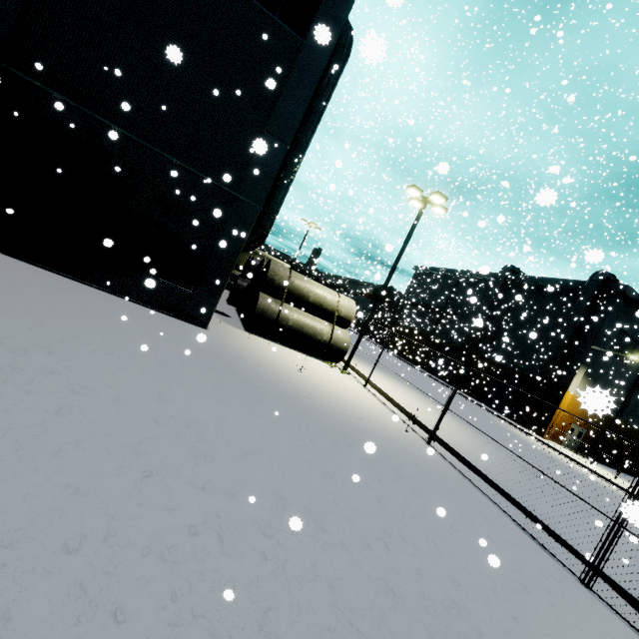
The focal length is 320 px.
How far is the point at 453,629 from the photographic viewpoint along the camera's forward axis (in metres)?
3.86

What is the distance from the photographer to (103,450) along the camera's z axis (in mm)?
4039

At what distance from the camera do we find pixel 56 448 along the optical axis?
12.3ft

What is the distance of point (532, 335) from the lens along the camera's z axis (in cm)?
699

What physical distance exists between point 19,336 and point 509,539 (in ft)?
34.5

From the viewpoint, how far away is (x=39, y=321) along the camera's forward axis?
6.64 meters

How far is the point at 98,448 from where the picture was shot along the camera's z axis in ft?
13.2

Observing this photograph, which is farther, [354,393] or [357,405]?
[354,393]

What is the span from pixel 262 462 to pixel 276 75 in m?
12.7

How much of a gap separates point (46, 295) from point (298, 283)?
10545 millimetres

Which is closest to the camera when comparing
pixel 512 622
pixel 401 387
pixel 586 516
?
pixel 512 622

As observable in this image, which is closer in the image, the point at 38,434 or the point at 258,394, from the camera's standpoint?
the point at 38,434

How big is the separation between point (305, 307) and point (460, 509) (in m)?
11.9

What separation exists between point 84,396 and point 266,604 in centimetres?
392

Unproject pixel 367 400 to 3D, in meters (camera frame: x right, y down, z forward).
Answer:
(2.00, 3.36, 13.19)

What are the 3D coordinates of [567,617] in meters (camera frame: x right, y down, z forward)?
(3.99, 4.80, 5.14)

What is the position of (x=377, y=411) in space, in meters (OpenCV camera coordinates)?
(2.23, 3.53, 12.20)

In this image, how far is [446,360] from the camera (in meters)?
44.3

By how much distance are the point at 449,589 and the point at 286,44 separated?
15474mm

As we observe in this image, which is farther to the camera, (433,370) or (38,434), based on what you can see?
(433,370)

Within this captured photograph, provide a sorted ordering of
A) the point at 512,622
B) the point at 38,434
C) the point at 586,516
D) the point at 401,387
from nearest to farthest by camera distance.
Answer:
the point at 38,434 → the point at 512,622 → the point at 586,516 → the point at 401,387

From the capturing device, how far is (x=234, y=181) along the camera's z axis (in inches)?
461

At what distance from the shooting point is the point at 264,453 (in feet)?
18.6
